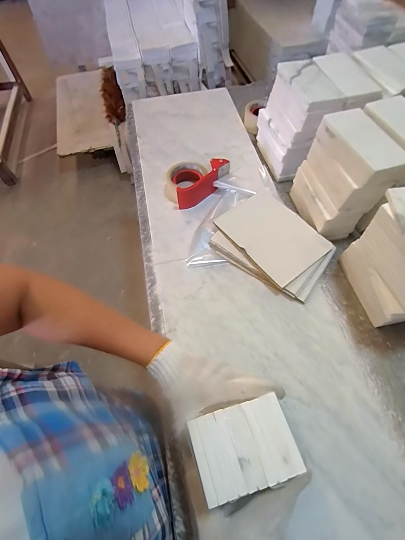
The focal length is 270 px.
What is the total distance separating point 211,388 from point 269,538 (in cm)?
15.1

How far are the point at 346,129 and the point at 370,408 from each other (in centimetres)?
46.1

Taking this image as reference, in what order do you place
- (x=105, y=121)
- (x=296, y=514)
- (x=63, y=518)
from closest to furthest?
(x=63, y=518), (x=296, y=514), (x=105, y=121)

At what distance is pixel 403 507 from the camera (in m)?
0.369

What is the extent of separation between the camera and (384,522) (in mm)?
359

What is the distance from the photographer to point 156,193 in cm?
66.3

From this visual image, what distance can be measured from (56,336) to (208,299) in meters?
0.268

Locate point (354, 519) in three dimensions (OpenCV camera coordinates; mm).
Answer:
(200, 329, 360)

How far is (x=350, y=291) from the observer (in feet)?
1.775

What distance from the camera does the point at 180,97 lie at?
0.893 m

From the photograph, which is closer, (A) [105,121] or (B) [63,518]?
(B) [63,518]

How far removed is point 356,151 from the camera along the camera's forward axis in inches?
17.96

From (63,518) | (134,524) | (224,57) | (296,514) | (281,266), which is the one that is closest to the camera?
(63,518)

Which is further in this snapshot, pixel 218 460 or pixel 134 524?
pixel 218 460

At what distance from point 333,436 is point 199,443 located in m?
0.245

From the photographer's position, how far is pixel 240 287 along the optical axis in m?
0.526

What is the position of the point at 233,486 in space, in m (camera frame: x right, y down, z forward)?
(0.030, 0.207, 0.261)

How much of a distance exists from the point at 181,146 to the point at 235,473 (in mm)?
730

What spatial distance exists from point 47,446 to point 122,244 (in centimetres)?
176.5

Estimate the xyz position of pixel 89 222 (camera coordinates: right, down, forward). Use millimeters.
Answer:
(-770, -321, 1858)

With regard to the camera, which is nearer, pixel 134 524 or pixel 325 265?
pixel 134 524

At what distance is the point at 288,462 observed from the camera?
27.0 centimetres

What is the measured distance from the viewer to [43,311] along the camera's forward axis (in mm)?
323
